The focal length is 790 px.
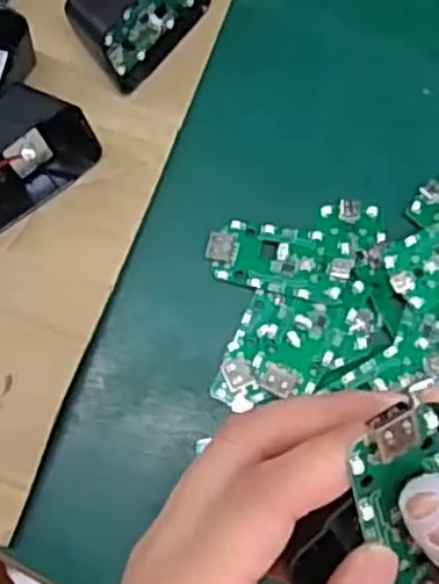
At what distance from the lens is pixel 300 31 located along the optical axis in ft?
1.299

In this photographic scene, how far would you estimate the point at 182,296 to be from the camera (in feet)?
1.179

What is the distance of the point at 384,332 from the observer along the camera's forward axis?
0.354m

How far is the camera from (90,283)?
0.351m

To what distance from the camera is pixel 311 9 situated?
397mm

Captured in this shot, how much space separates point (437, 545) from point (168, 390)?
16.2 centimetres

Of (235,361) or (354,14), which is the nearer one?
(235,361)

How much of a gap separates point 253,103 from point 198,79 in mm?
30

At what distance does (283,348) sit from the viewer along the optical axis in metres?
0.344

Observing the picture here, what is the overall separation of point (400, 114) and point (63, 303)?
0.186 meters

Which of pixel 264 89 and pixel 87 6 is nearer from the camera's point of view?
pixel 87 6

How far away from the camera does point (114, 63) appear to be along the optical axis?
14.35 inches

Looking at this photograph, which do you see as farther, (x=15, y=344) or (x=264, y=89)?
(x=264, y=89)

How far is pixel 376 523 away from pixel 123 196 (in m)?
0.202

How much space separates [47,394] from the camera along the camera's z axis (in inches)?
13.20

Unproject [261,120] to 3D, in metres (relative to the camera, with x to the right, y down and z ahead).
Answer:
(0.021, -0.085, 0.386)

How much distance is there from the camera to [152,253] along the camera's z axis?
364mm

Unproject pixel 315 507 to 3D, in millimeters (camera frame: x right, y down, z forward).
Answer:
(25, 56, 207)

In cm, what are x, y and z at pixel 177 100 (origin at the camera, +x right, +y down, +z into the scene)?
(-2.1, -9.3, 38.1)

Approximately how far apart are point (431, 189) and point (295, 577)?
21.5cm
